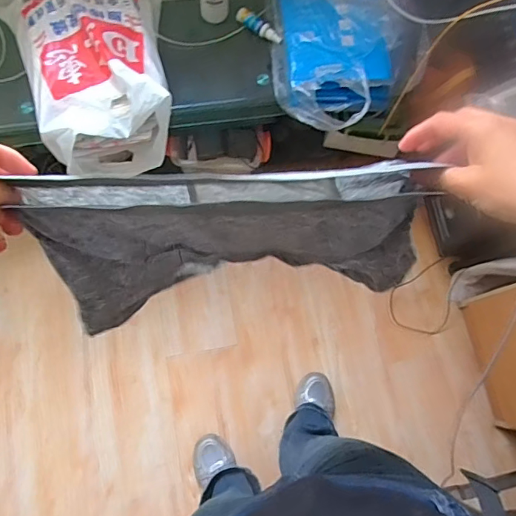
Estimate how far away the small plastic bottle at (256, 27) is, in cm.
103.7
